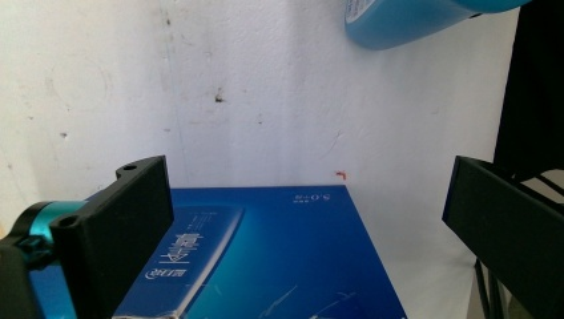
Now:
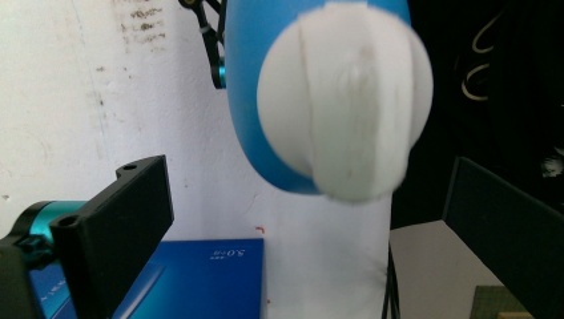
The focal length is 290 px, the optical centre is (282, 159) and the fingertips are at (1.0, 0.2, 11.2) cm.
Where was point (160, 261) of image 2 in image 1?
[237, 203]
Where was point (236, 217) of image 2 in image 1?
[315, 160]
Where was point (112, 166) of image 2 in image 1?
[177, 100]
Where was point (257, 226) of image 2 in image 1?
[338, 171]
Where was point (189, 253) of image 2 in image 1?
[266, 197]
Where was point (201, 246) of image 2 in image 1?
[277, 191]
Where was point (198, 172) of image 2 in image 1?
[275, 105]
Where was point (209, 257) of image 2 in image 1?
[292, 200]
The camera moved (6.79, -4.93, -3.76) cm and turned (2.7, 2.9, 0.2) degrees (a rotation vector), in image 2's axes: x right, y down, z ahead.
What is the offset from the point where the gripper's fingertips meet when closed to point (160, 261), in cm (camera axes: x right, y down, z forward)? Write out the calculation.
Match in image 1: (237, 203)
Lens distortion: small
Corrected for the turn = (237, 203) rotated by (-2.7, -2.9, -0.2) degrees = (222, 218)
Disparity in x = 222 - 160 = 62 px
Pixels from centre = 222 - 282 = -60 px
Depth = (focal length * move right - pixels from centre * move ahead) / disparity = (290 * 6.79 - (-60) * (-3.76)) / 62 = (1969.1 - 225.6) / 62 = 1743.5 / 62 = 28.1 cm
Right of the camera = (x - centre x) * depth / focal length = (160 - 282) * 28.1 / 290 = -11.8 cm
Down from the camera = (y - centre y) * depth / focal length = (261 - 159) * 28.1 / 290 = 9.9 cm
Offset = (right, down, depth) - fingertips = (-11.8, 9.9, 28.1) - (1.0, 0.2, 11.2) = (-12.8, 9.7, 16.9) cm
Is that point where the fingertips would close? no
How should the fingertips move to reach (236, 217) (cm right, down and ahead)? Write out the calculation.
Match in image 1: (315, 160)
Lens distortion: small
Corrected for the turn = (315, 160) rotated by (-2.7, -2.9, -0.2) degrees = (300, 174)
Disparity in x = 300 - 236 = 64 px
Pixels from centre = 300 - 282 = 18 px
Depth = (focal length * move right - pixels from centre * move ahead) / disparity = (290 * 6.79 - 18 * (-3.76)) / 64 = (1969.1 - (-67.68)) / 64 = 2036.78 / 64 = 31.8 cm
Right of the camera = (x - centre x) * depth / focal length = (236 - 282) * 31.8 / 290 = -5.0 cm
Down from the camera = (y - centre y) * depth / focal length = (217 - 159) * 31.8 / 290 = 6.4 cm
Offset = (right, down, depth) - fingertips = (-5.0, 6.4, 31.8) - (1.0, 0.2, 11.2) = (-6.0, 6.2, 20.6) cm
Is that point where the fingertips would close? no
